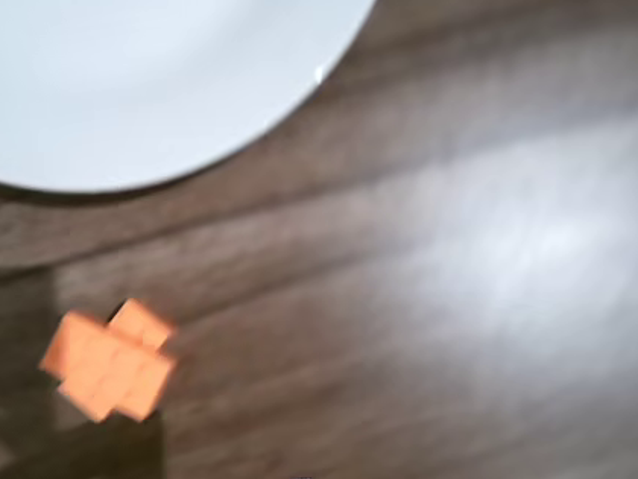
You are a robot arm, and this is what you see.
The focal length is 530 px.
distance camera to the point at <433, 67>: 18.8 cm
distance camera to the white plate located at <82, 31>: 17.5 cm
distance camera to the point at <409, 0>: 19.2 cm
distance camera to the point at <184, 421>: 15.9 cm
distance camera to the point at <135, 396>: 14.1 cm
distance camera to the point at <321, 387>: 16.4 cm
